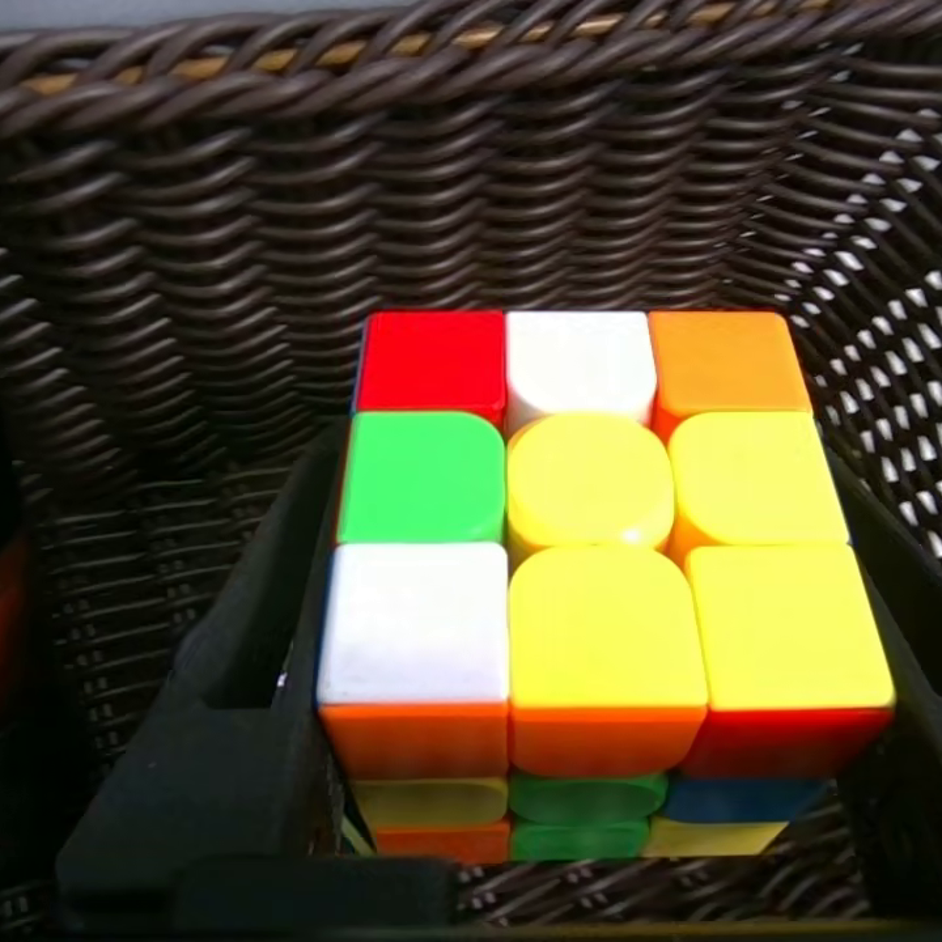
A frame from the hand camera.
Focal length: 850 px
**Find the true width of the multicoloured puzzle cube seen at (603, 682). Measure in cm.**
5.8cm

**which is nearer, the dark basket seen at (900, 168) or the multicoloured puzzle cube seen at (603, 682)**
the multicoloured puzzle cube

**For the log: distance between the multicoloured puzzle cube seen at (603, 682) and the dark basket seen at (900, 168)? Measure in cm.**
14.7cm

